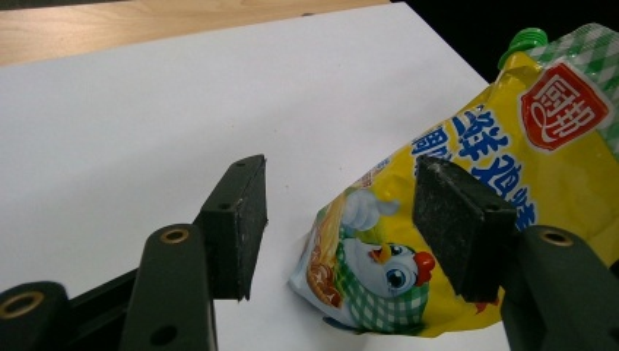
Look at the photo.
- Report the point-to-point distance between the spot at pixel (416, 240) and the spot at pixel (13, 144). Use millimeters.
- About 249 millimeters
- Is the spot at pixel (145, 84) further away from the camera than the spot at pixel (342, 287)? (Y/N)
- Y
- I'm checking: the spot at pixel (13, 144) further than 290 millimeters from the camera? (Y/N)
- N
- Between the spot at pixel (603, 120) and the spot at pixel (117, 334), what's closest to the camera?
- The spot at pixel (117, 334)
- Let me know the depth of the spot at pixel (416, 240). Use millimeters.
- About 160 millimeters
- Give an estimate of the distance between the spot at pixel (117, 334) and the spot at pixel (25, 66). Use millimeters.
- About 260 millimeters
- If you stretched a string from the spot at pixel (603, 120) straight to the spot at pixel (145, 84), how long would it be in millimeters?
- About 290 millimeters
